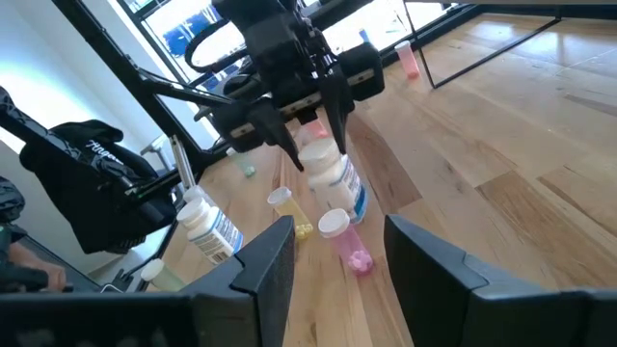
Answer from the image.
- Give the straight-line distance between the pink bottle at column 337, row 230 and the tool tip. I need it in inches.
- 6 inches.
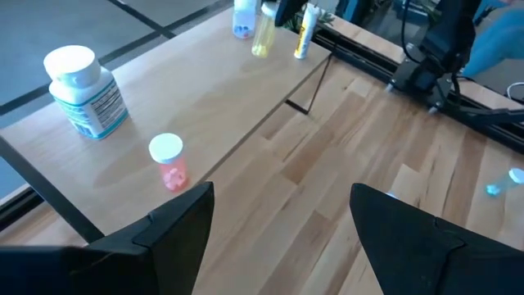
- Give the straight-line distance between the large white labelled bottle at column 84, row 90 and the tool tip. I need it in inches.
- 9 inches.
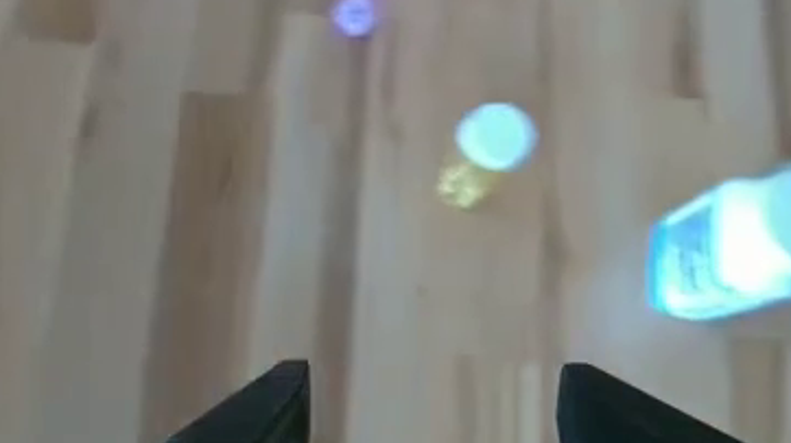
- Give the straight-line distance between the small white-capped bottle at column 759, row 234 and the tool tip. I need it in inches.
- 8 inches.
